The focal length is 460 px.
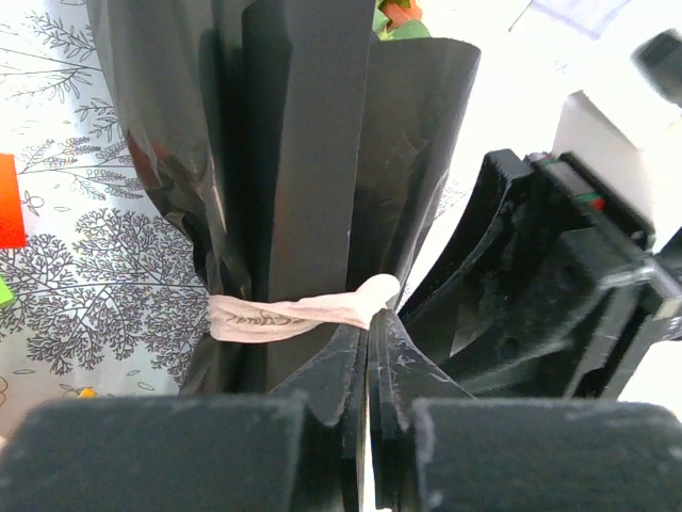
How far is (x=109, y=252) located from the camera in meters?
0.250

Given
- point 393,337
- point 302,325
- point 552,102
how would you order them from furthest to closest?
1. point 552,102
2. point 302,325
3. point 393,337

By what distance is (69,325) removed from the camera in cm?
23.6

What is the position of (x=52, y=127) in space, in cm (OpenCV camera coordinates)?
(-14.6, -6.5, 24.6)

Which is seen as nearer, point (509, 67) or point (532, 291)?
point (532, 291)

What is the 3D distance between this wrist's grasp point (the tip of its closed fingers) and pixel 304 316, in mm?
25

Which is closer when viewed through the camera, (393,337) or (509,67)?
(393,337)

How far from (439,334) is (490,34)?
401mm

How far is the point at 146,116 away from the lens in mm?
193

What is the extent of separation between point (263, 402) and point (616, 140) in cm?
13.3

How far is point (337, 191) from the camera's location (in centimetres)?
16.8

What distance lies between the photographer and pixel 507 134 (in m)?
0.455

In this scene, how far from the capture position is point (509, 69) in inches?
18.69

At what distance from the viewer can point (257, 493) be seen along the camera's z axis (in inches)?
1.17

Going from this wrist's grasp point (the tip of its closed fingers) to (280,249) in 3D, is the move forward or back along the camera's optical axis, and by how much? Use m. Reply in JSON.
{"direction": "forward", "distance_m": 0.021}

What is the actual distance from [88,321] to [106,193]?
68mm

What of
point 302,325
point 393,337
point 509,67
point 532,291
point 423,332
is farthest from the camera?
point 509,67

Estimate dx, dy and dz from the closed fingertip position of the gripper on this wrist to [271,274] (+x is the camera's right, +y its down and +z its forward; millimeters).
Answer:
(-37, -13, 23)

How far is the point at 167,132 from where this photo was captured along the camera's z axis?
19.1 cm

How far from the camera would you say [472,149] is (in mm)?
420

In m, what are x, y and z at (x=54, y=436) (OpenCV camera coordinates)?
(-0.020, 0.012, 0.033)

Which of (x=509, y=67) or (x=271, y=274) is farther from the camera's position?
(x=509, y=67)

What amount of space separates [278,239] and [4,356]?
0.150 m

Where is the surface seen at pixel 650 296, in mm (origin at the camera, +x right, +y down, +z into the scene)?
(87, 11, 120)

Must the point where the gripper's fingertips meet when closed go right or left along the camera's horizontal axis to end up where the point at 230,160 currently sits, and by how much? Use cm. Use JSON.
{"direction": "left", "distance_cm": 5.5}

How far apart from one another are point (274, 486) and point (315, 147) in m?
0.146
